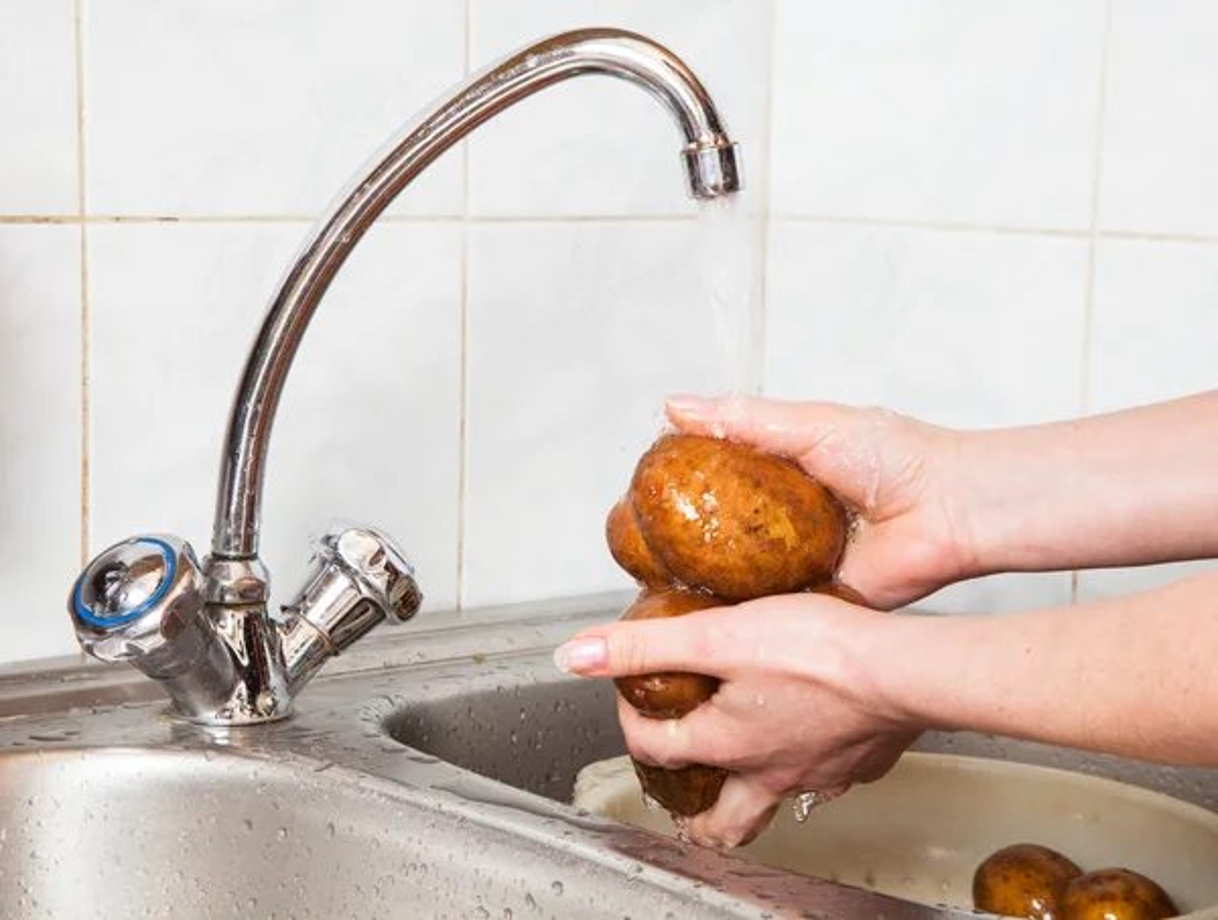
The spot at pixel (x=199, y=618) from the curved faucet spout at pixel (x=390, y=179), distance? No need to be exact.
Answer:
17 centimetres
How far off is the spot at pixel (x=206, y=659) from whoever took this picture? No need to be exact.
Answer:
95 centimetres
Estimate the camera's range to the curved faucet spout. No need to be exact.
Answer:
94 centimetres
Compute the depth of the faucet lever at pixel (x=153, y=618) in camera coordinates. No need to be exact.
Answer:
91 centimetres
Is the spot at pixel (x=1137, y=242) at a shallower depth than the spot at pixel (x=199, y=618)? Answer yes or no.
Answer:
No
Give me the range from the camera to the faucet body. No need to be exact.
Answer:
98 centimetres
